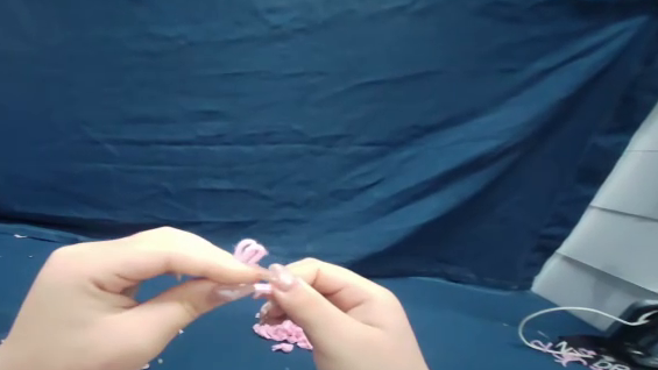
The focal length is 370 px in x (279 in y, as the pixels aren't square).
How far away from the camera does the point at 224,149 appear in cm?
67.6

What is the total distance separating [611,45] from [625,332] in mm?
552

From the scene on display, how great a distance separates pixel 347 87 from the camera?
2.218ft

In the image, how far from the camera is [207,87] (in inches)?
25.16

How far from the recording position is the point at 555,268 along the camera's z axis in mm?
836

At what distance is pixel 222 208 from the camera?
700 millimetres

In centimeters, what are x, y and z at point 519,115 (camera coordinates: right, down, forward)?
(29.3, -13.8, 72.5)

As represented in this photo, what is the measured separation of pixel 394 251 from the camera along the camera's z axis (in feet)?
2.678

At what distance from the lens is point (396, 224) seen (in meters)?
0.735

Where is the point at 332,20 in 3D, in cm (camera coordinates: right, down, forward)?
(-0.6, -32.0, 64.0)

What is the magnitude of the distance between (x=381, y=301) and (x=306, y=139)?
0.546 m

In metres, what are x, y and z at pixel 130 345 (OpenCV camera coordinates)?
(-0.070, 0.076, 0.110)

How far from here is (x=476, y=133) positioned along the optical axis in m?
0.719

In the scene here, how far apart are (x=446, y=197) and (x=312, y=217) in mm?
242

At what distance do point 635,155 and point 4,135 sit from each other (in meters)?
1.083

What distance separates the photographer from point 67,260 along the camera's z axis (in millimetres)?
112
